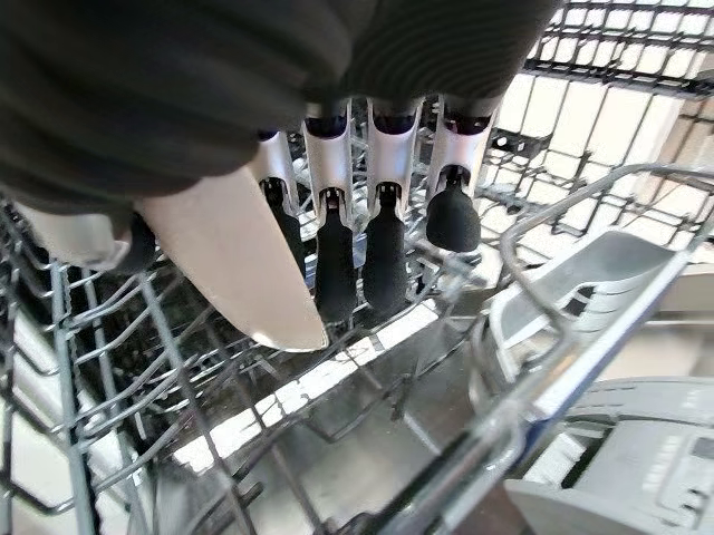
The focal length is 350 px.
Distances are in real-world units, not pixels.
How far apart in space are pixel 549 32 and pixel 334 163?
0.313m

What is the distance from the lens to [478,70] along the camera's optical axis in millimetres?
73

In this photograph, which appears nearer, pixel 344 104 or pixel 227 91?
pixel 227 91

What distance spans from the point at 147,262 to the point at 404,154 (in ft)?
0.301

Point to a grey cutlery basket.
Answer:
[591, 302]

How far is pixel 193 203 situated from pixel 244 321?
0.041m

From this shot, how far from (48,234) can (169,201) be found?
0.076 feet

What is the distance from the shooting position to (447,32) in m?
0.064

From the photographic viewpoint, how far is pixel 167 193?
67 millimetres

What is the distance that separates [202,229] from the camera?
0.251 feet

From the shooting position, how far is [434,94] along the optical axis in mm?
79

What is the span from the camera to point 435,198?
12.8 centimetres

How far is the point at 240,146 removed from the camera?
65 millimetres

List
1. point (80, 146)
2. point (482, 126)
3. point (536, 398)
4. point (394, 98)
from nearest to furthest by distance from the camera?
point (80, 146)
point (394, 98)
point (482, 126)
point (536, 398)

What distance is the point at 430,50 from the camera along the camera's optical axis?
67 millimetres

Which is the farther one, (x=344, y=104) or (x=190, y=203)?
(x=344, y=104)

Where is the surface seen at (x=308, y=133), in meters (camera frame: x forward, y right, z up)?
(0.141, -0.013, 0.061)

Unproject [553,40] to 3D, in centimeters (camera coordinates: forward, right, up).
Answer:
(31.7, 19.3, 22.2)
